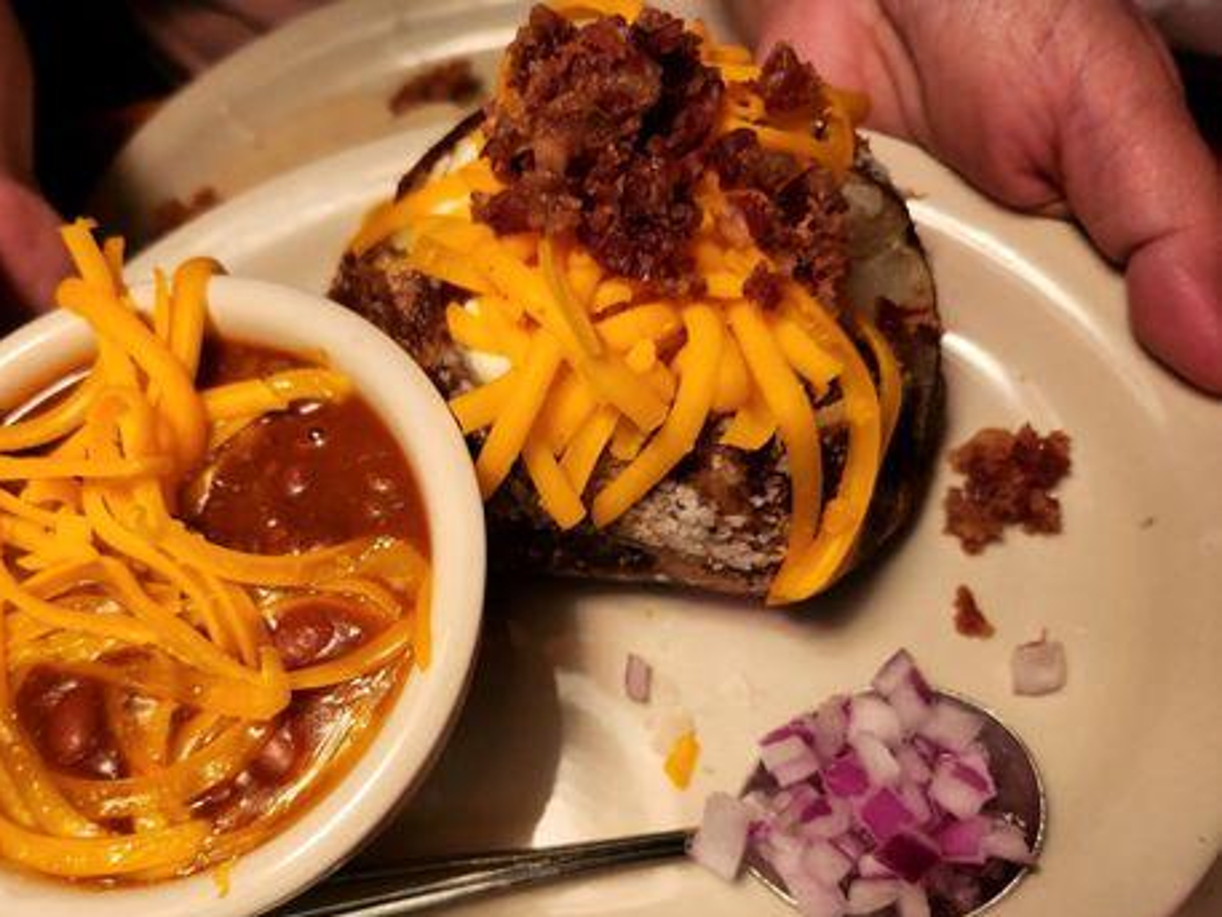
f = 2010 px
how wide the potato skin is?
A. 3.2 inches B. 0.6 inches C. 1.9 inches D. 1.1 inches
A
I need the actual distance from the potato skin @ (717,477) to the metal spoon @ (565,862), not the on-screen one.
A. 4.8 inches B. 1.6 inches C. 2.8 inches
C
